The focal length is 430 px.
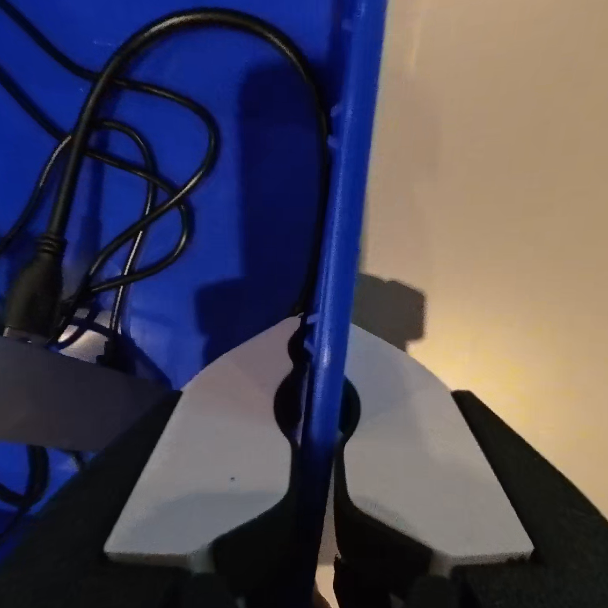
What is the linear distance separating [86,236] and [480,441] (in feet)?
0.586

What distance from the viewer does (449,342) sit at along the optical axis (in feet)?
0.578

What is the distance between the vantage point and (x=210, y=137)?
18.0 cm

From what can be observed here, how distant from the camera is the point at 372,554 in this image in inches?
2.56

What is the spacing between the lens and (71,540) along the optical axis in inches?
2.42

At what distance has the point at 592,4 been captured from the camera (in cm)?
16.4

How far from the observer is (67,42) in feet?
0.627

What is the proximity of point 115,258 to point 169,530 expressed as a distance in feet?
0.495

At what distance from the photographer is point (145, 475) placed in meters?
0.072

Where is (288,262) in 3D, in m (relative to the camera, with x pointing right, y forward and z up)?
(-0.006, 0.180, 0.015)

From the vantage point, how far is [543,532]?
60 mm

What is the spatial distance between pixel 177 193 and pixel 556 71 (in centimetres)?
14.9

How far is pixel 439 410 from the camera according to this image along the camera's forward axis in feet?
0.281

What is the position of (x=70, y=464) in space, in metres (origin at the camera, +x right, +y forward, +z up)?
(-0.110, 0.200, -0.078)

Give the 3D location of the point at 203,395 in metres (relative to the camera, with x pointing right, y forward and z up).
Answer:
(-0.021, 0.092, -0.020)
